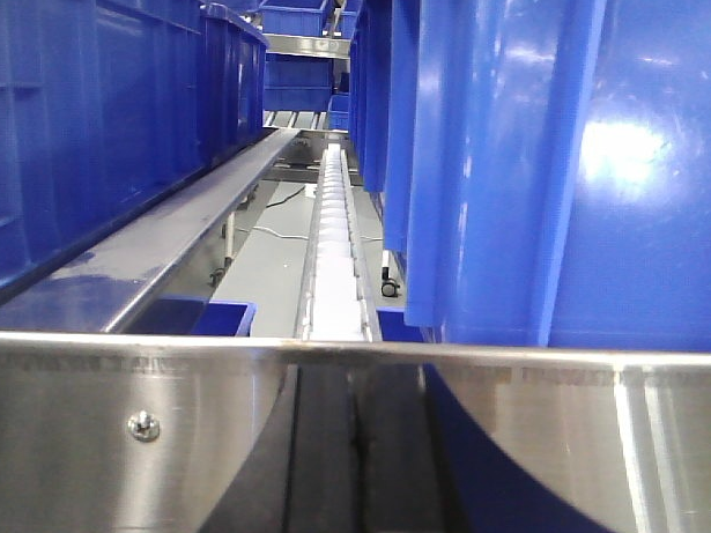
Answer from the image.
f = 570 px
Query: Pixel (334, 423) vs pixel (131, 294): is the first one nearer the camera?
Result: yep
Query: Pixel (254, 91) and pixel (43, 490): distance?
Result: Just about 75.8 cm.
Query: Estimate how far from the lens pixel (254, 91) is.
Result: Estimated at 85.9 cm.
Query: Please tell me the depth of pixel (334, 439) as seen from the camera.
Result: About 8.5 cm.
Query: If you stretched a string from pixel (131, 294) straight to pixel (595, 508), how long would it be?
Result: Close to 20.0 cm.
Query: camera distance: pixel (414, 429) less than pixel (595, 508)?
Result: yep
